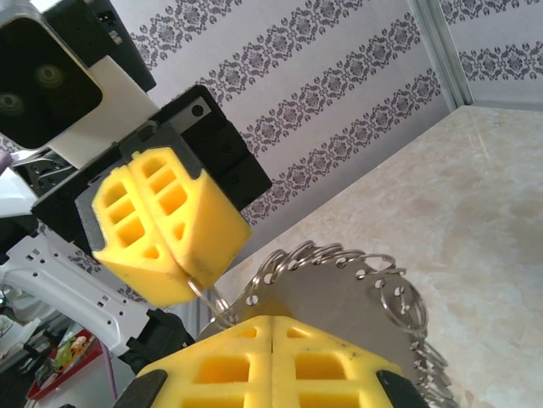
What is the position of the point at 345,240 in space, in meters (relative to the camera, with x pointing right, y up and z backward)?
(0.137, -0.062, -0.619)

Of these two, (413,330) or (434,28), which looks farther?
(434,28)

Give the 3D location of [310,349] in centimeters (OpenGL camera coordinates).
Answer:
(0.8, -3.0, -7.1)

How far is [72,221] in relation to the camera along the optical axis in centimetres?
16.0

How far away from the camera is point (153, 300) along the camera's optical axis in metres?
0.13

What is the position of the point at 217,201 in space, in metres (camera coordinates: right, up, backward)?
(-0.020, 0.002, -0.121)

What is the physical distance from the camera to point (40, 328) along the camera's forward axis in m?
1.19

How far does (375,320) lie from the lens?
5.38 inches

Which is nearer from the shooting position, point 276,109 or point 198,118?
point 198,118

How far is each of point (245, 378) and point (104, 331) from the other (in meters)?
0.45

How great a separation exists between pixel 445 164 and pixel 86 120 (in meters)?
0.63

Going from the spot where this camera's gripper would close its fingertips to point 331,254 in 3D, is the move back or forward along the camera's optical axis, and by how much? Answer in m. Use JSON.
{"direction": "forward", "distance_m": 0.035}

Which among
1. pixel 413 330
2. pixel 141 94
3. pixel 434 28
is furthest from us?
pixel 434 28

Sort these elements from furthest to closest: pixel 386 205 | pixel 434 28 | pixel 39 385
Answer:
pixel 39 385 > pixel 434 28 > pixel 386 205

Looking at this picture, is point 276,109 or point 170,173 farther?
point 276,109

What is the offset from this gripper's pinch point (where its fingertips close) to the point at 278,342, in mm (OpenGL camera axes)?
(1, 5, 19)

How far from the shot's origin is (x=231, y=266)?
2.708ft

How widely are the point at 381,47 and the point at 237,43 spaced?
31.7 centimetres

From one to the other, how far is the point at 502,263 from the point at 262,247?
0.48 metres

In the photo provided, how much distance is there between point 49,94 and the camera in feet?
0.43

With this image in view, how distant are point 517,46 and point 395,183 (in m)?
0.32

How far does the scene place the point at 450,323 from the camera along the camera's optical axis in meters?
0.38

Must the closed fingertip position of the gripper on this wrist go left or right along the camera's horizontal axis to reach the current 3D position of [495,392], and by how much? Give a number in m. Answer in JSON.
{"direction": "right", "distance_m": 0.208}

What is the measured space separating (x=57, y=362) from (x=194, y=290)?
3.341ft

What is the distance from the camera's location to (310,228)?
0.73m

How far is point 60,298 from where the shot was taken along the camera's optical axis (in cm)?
42.0

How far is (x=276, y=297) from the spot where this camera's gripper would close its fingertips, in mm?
27
